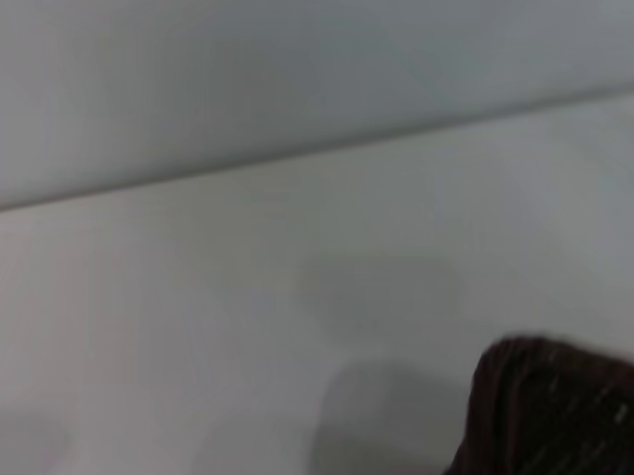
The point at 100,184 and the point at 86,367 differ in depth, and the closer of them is the point at 86,367.
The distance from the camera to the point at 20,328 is 331 mm.
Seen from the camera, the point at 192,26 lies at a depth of 349 mm.
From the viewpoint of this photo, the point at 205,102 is 392 mm away.
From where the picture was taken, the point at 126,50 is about 347 mm away.
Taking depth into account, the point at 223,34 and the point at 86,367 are 187 mm apart.
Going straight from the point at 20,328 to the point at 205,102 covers 161 mm.
